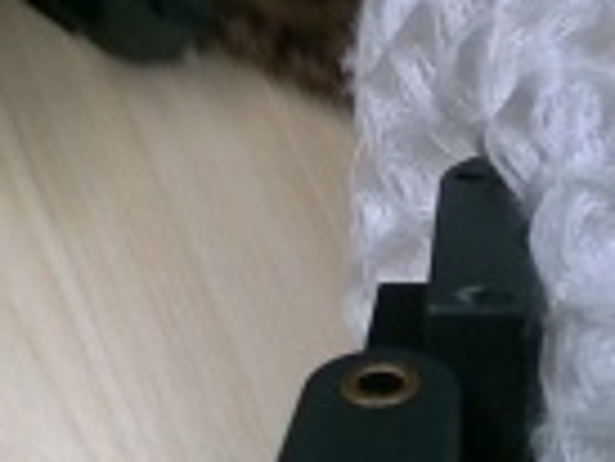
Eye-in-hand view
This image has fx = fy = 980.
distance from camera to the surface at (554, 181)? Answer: 8.5 centimeters
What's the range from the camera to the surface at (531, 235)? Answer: 8.5 centimeters
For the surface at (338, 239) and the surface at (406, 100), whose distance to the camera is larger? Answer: the surface at (338, 239)
